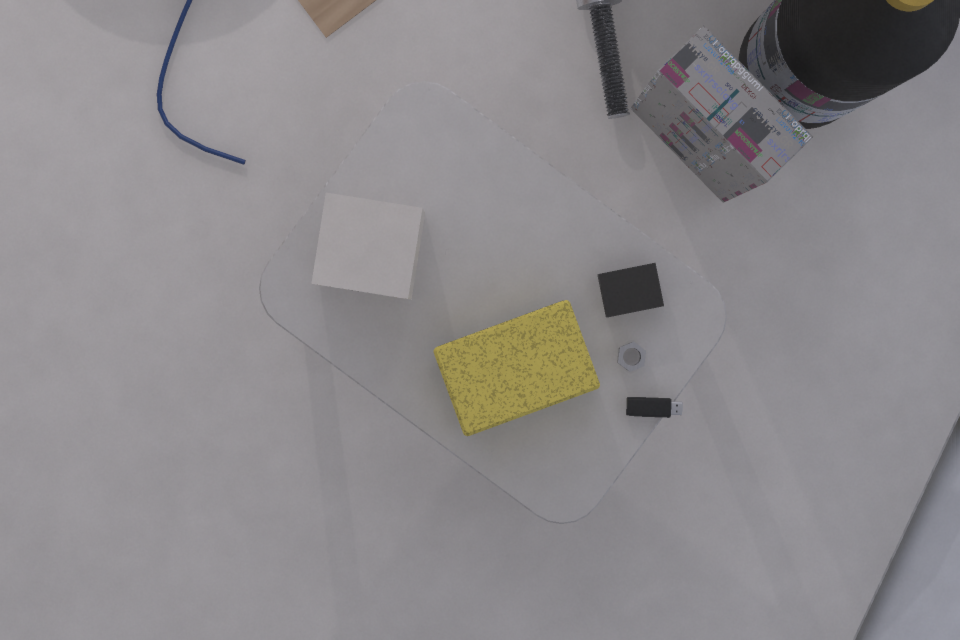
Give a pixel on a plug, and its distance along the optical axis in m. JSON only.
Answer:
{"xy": [652, 407], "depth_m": 1.064}

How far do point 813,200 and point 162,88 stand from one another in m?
0.448

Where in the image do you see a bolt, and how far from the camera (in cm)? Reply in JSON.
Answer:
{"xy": [607, 55], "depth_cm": 117.1}

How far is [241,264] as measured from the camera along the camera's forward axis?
1.193 meters

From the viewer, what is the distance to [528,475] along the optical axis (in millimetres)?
1071

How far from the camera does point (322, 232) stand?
1.019 m

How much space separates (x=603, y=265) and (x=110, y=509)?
0.385 metres

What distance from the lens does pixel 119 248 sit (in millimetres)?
1193

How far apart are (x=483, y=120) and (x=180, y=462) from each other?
324 mm

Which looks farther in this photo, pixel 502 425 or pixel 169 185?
pixel 169 185

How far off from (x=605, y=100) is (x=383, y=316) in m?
0.230

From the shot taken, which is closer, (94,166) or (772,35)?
(772,35)

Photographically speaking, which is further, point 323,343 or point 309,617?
point 309,617

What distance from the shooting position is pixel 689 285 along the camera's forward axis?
107.1 centimetres

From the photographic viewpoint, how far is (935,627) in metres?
1.062

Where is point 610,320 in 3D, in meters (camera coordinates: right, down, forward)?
(0.080, 0.000, 1.071)

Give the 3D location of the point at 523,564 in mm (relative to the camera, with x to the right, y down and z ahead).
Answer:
(30, 166, 1194)

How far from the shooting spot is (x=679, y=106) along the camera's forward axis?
3.419 feet

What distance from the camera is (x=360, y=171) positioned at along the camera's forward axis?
107.1 centimetres
